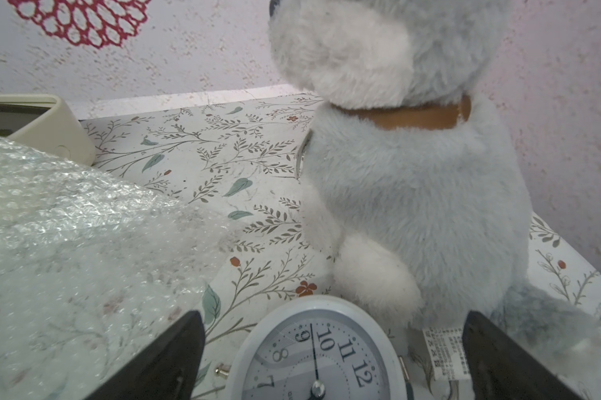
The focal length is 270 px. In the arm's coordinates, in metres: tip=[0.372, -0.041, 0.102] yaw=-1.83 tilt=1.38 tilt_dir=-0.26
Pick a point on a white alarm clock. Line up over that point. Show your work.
White alarm clock: pixel (315, 367)
Going straight down, the gripper lands at: (337, 384)
Gap right in the picture ≈ -0.010 m
Gap up in the picture ≈ 0.004 m
Picture right, in the arm's axes = (cos(yaw), sin(yaw)) = (cos(-1.83), sin(-1.83)) = (-0.256, -0.967)
Picture up, in the arm's axes = (-sin(yaw), cos(yaw)) = (0.967, -0.256)
Move = gap right × picture right + gap up × picture up = -0.010 × (-0.256, -0.967) + 0.004 × (0.967, -0.256) = (0.006, 0.009) m
New position = tip + move = (0.372, -0.041) + (0.006, 0.009) = (0.378, -0.032) m
Length of the move = √(0.006² + 0.009²) = 0.011 m
Lined up to begin with (within 0.02 m)? 0.011 < 0.02, so yes
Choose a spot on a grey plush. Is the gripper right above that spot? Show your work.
Grey plush: pixel (410, 190)
Going straight down, the gripper lands at: (337, 384)
Gap right in the picture ≈ 0.036 m
Gap up in the picture ≈ 0.054 m
Picture right, in the arm's axes = (cos(yaw), sin(yaw)) = (cos(-1.83), sin(-1.83)) = (-0.256, -0.967)
Picture up, in the arm's axes = (-sin(yaw), cos(yaw)) = (0.967, -0.256)
Move = gap right × picture right + gap up × picture up = 0.036 × (-0.256, -0.967) + 0.054 × (0.967, -0.256) = (0.043, -0.049) m
New position = tip + move = (0.372, -0.041) + (0.043, -0.049) = (0.415, -0.090) m
Length of the move = √(0.043² + (-0.049)²) = 0.065 m
Lined up (within 0.02 m)? 0.065 ≥ 0.02, so no
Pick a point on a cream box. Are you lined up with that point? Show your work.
Cream box: pixel (51, 125)
Going straight down, the gripper lands at: (337, 384)
Gap right in the picture ≈ -0.269 m
Gap up in the picture ≈ 0.180 m
Picture right, in the arm's axes = (cos(yaw), sin(yaw)) = (cos(-1.83), sin(-1.83)) = (-0.256, -0.967)
Picture up, in the arm's axes = (-sin(yaw), cos(yaw)) = (0.967, -0.256)
Move = gap right × picture right + gap up × picture up = -0.269 × (-0.256, -0.967) + 0.180 × (0.967, -0.256) = (0.243, 0.214) m
New position = tip + move = (0.372, -0.041) + (0.243, 0.214) = (0.615, 0.173) m
Length of the move = √(0.243² + 0.214²) = 0.324 m
Lined up (within 0.02 m)? 0.324 ≥ 0.02, so no
